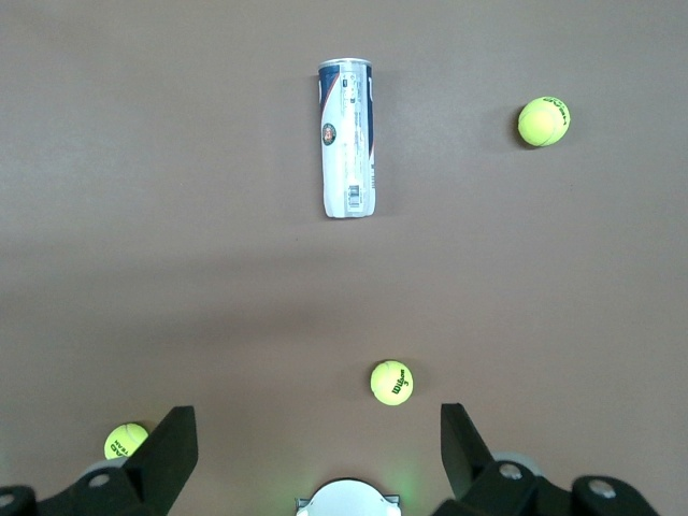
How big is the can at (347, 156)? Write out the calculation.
Actual size ≈ 21.0 cm
Endpoints: (344, 58), (349, 217)
Size in the image = √((349 − 344)² + (217 − 58)²) = 159 px
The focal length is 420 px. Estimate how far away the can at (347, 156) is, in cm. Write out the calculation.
Depth = focal length × actual size ÷ size in the image = 420 × 21.0 ÷ 159 = 55.5 cm
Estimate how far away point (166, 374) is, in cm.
71.2
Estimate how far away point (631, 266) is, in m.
0.66
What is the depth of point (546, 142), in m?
0.58
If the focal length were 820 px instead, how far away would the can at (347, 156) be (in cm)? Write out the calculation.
Depth = focal length × actual size ÷ size in the image = 820 × 21.0 ÷ 159 = 108.3 cm
